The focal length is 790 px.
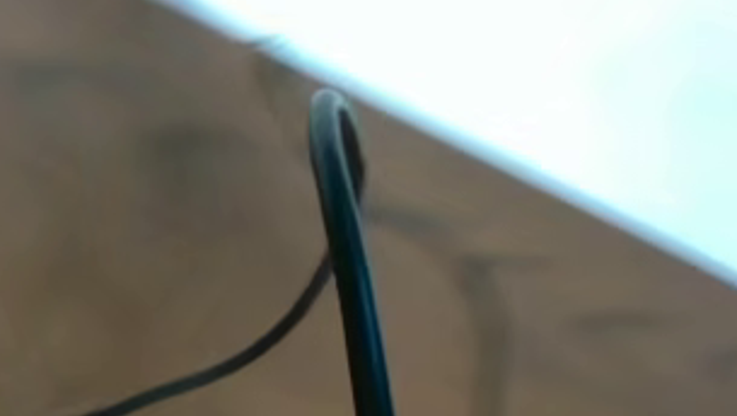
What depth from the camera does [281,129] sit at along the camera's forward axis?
0.502m

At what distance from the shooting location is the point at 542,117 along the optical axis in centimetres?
53.2

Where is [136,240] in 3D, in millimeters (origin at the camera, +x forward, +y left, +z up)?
(424, 124, -18)

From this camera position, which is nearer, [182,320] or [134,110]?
[182,320]

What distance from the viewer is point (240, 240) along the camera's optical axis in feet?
1.490

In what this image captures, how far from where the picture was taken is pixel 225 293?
0.436 meters

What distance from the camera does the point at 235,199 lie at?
18.25 inches

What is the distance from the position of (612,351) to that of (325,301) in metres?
0.233

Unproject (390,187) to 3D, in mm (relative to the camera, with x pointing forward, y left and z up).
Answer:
(526, -15, 13)

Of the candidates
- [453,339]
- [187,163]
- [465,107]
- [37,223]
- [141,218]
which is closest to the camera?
[37,223]

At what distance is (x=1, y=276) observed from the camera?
0.382 metres

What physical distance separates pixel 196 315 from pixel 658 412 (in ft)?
1.138

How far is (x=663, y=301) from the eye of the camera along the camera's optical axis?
2.025 ft

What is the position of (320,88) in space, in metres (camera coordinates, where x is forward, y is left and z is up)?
(0.532, 0.032, 0.080)

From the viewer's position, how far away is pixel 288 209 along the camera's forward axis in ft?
1.572

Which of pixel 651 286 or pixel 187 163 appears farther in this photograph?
pixel 651 286

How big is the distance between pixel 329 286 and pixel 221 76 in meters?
0.149

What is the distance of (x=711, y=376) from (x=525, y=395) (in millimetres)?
196

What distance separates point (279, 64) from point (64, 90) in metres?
0.141

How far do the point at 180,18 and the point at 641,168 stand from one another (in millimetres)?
332

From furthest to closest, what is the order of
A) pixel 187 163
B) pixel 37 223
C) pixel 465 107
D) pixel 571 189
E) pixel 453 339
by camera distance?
pixel 571 189 > pixel 465 107 > pixel 453 339 > pixel 187 163 > pixel 37 223

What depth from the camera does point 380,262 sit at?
49.6 centimetres

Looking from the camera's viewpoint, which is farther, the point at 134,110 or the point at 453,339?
the point at 453,339
